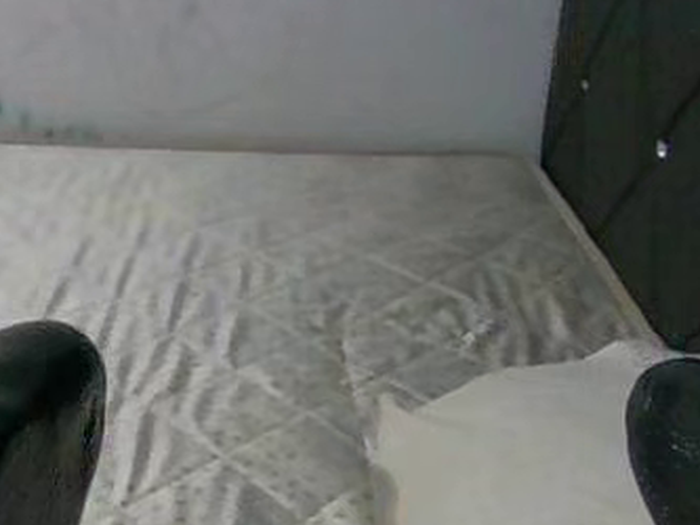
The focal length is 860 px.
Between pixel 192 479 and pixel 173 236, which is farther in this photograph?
pixel 173 236

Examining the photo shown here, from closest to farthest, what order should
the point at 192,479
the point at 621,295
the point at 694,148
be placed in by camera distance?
1. the point at 192,479
2. the point at 694,148
3. the point at 621,295

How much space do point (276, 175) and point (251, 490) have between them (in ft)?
2.172

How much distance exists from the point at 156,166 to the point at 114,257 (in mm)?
299

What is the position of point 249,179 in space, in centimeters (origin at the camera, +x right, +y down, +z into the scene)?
(-14.5, -11.7, 122.1)

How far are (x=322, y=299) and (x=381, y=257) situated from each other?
0.124m

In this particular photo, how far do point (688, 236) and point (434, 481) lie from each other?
43.8 cm

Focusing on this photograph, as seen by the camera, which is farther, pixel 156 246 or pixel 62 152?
pixel 62 152

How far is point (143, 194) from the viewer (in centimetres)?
116.0

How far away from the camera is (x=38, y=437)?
0.079 metres

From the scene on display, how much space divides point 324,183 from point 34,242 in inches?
16.16

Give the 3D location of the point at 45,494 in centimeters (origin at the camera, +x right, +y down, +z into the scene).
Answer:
(-3.0, 2.3, 8.2)

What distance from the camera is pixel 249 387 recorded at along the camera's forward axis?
77.6 cm

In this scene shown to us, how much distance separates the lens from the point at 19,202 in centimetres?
111.8

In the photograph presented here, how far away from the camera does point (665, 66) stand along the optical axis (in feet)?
2.938

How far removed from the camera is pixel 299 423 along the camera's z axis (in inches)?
28.87

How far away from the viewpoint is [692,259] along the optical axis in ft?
2.687

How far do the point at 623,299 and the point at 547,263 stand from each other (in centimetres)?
10.9

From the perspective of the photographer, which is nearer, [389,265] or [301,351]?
[301,351]

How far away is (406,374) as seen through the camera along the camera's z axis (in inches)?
31.89

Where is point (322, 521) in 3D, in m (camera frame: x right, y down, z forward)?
(-0.021, 0.196, 0.629)

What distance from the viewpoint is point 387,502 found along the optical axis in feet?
1.839

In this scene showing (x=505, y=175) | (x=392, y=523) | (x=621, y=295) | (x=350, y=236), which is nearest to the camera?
(x=392, y=523)
